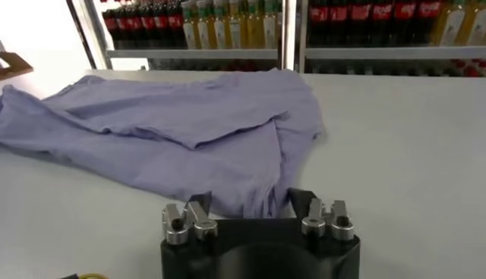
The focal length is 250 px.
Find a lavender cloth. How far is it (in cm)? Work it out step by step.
Location: (218, 135)
Edges: (32, 151), (311, 142)
Apparent size = √((311 - 32)² + (151 - 142)²) = 279 px
Real size ≈ 37.9 cm
Depth = focal length × real size / apparent size = 250 × 37.9 / 279 = 34.0 cm
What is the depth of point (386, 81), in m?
0.464
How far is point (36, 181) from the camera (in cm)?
29.1
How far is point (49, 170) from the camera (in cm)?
30.7
